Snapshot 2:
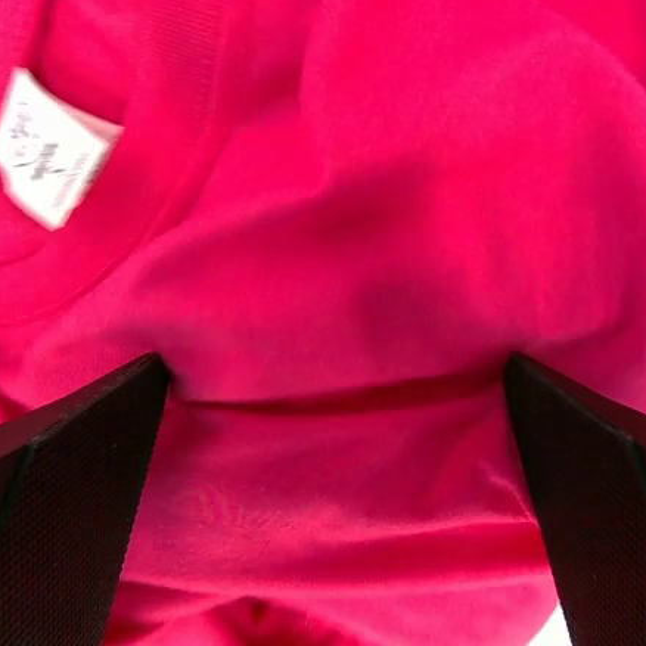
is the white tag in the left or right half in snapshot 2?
left

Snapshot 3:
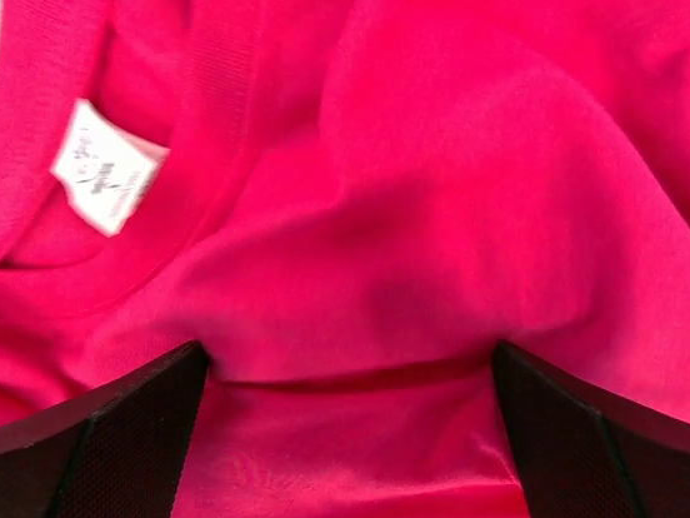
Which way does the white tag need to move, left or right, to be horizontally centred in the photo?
right

